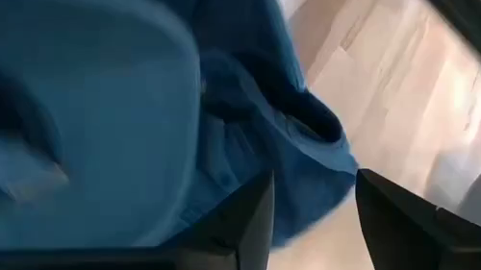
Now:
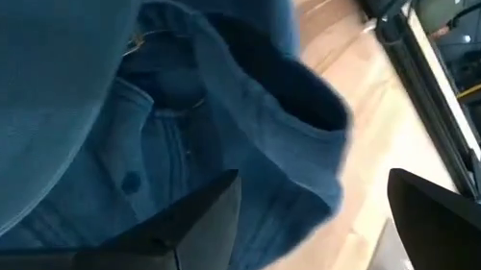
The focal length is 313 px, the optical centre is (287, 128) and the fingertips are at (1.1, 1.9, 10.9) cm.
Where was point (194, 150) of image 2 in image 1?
[259, 150]
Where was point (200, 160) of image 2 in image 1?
[267, 155]
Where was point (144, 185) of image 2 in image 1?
[233, 180]
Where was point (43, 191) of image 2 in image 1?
[181, 198]
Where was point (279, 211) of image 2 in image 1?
[327, 179]
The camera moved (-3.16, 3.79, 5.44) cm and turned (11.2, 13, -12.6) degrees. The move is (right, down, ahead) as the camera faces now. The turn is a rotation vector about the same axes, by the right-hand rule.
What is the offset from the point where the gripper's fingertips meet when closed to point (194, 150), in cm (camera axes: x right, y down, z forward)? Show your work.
Match in image 1: (259, 150)
Lens distortion: small
With the camera's turn undone = (259, 150) rotated by (-11.2, -13, 12.6) degrees = (171, 200)
Shift in y = 200 - 150 = 50 px
Pixels from centre = 200 - 128 = 72 px
Depth = (focal length * move down - pixels from centre * move ahead) / shift = (313 * 3.79 - 72 * 5.44) / 50 = (1186.27 - 391.68) / 50 = 794.59 / 50 = 15.9 cm
Right of the camera = (x - centre x) * depth / focal length = (194 - 287) * 15.9 / 313 = -4.7 cm
Down from the camera = (y - centre y) * depth / focal length = (150 - 128) * 15.9 / 313 = 1.1 cm
From the fingertips = (right, down, depth) - fingertips = (-4.7, 1.1, 15.9) - (1.1, 1.9, 10.9) = (-5.8, -0.8, 5.0) cm
Between the fingers? no
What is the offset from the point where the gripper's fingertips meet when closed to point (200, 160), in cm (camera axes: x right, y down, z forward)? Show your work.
Match in image 1: (267, 155)
Lens distortion: small
With the camera's turn undone = (267, 155) rotated by (-11.2, -13, 12.6) degrees = (179, 207)
Shift in y = 207 - 160 = 47 px
Pixels from centre = 207 - 128 = 79 px
Depth = (focal length * move down - pixels from centre * move ahead) / shift = (313 * 3.79 - 79 * 5.44) / 47 = (1186.27 - 429.76) / 47 = 756.51 / 47 = 16.1 cm
Right of the camera = (x - centre x) * depth / focal length = (200 - 287) * 16.1 / 313 = -4.5 cm
Down from the camera = (y - centre y) * depth / focal length = (160 - 128) * 16.1 / 313 = 1.6 cm
From the fingertips = (right, down, depth) - fingertips = (-4.5, 1.6, 16.1) - (1.1, 1.9, 10.9) = (-5.6, -0.3, 5.2) cm
Between the fingers? no
